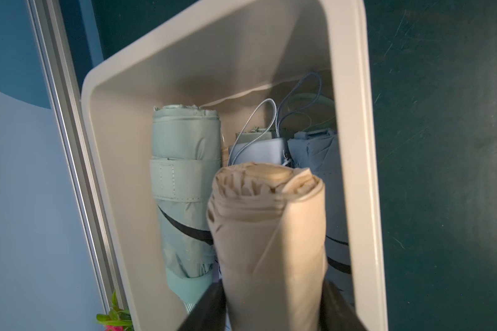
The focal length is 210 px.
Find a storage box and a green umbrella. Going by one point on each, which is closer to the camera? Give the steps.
Storage box: at (355, 127), depth ≈ 8.7 cm
Green umbrella: at (186, 166), depth ≈ 15.5 cm
Comparison: 8.7 < 15.5
Closer to the camera: storage box
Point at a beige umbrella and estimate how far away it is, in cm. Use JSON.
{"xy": [267, 239], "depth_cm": 7.0}
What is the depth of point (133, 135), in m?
0.182
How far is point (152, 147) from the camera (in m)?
0.167
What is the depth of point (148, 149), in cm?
19.0
